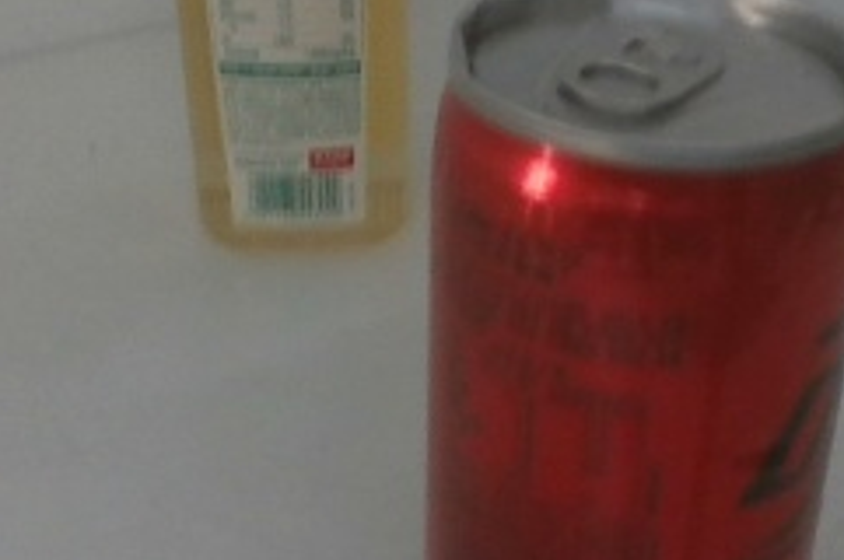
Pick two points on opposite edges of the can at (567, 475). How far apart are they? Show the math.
Physical span ~ 5.2 cm
Opposite edges: (429, 464), (820, 496)
Apparent span = sqrt((820 - 429)**2 + (496 - 464)**2) = 392 px
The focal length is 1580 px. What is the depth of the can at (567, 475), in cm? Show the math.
Depth = focal length * physical span / apparent span = 1580 * 5.2 / 392 = 21.0 cm
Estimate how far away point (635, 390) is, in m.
0.19
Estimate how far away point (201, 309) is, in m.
0.44
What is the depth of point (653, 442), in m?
0.19
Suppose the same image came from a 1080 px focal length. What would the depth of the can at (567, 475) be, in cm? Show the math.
Depth = focal length * physical span / apparent span = 1080 * 5.2 / 392 = 14.3 cm
